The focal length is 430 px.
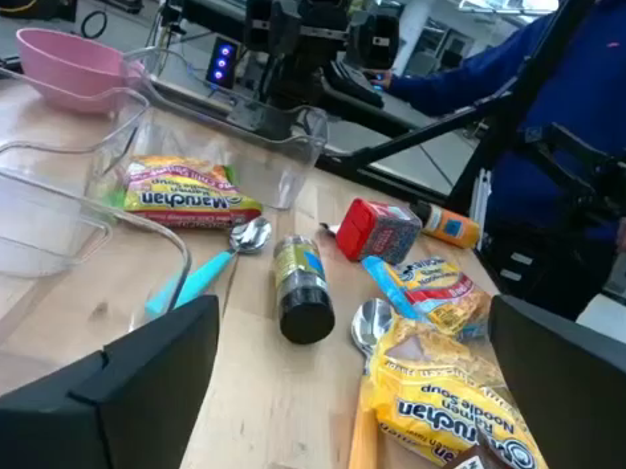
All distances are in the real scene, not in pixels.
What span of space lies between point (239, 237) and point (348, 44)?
0.277 metres

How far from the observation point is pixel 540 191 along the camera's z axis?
841mm

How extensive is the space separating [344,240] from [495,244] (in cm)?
45.0

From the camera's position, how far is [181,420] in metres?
0.085

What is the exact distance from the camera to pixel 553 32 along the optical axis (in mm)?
658

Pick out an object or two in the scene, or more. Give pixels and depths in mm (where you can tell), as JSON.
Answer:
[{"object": "jar", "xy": [303, 286], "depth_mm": 343}, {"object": "blue sleeve", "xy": [463, 86]}]

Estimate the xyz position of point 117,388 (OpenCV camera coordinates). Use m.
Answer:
(-0.029, 0.023, 0.063)

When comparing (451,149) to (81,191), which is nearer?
(81,191)

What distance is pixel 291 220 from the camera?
53.7 cm

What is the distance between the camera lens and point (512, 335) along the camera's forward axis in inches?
3.74

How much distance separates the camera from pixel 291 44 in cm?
49.7

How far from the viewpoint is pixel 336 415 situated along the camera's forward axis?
30.0 cm

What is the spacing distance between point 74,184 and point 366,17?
14.60 inches

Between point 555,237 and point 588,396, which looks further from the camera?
point 555,237

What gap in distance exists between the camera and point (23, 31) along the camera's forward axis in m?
0.535

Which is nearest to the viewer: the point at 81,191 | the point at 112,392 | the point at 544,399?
the point at 112,392

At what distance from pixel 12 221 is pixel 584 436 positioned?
0.396 metres

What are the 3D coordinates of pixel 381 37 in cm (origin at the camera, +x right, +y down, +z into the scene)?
(8.1, -23.4, 51.0)
